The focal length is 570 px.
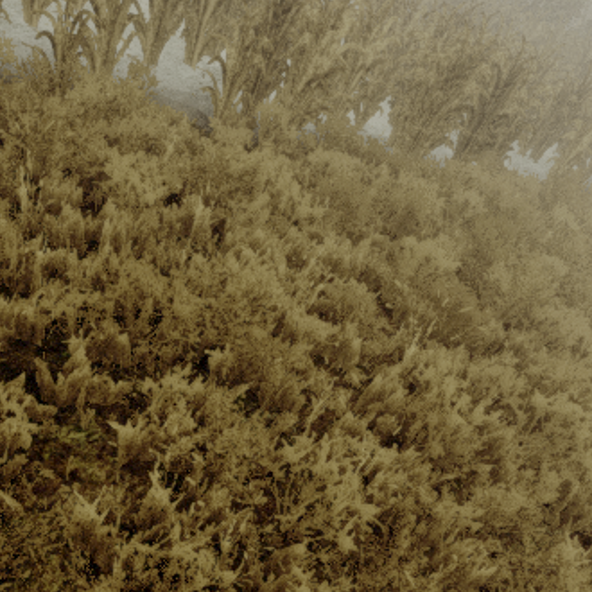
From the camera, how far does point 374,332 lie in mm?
4757

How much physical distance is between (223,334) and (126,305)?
0.65 m

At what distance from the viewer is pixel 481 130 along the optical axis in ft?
31.0

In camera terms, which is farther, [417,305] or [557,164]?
[557,164]

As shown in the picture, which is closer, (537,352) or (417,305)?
(417,305)

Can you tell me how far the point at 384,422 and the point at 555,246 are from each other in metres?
4.60

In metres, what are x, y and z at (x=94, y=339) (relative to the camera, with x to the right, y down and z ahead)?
(-1.28, 0.28, 3.55)

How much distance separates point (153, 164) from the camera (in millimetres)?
4995

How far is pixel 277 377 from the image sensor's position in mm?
3648

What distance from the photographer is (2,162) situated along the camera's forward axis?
4433mm

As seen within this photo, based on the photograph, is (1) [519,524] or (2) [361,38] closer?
(1) [519,524]

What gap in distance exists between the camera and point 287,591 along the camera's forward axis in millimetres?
2593

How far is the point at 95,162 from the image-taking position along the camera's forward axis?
199 inches

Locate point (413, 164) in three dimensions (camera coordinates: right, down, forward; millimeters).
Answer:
(1495, -1679, 7585)

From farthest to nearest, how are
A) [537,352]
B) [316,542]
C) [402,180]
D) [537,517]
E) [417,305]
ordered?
1. [402,180]
2. [537,352]
3. [417,305]
4. [537,517]
5. [316,542]

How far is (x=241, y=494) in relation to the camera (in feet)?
10.3

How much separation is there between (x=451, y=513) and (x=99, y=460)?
6.75 feet

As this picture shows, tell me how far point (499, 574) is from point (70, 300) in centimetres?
310

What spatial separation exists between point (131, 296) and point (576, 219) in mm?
7483

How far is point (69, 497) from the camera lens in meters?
2.68

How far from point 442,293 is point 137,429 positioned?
10.3ft

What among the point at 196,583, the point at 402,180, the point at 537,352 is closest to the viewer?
the point at 196,583

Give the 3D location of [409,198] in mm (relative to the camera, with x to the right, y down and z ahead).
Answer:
(1204, -1029, 6277)
